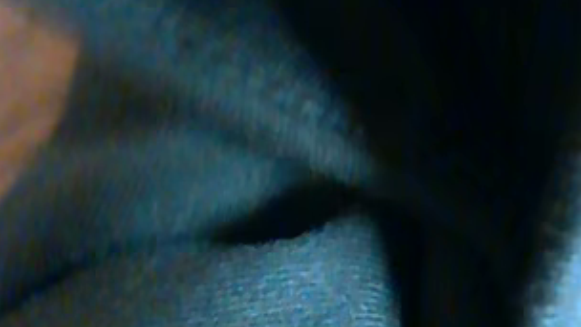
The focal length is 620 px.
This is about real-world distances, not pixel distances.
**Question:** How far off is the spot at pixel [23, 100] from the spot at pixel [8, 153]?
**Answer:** About 16 millimetres apart.

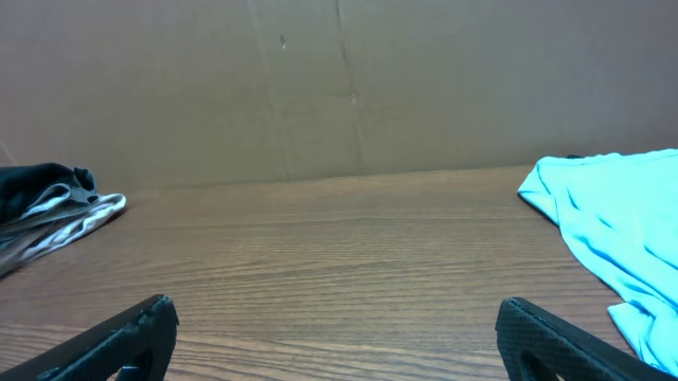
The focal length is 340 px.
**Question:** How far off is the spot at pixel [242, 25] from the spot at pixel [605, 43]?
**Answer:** About 561 millimetres apart.

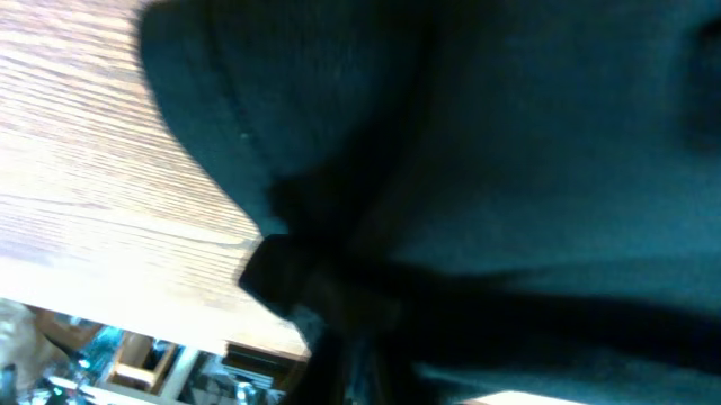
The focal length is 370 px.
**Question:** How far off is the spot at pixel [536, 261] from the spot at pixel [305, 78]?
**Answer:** About 103 millimetres apart.

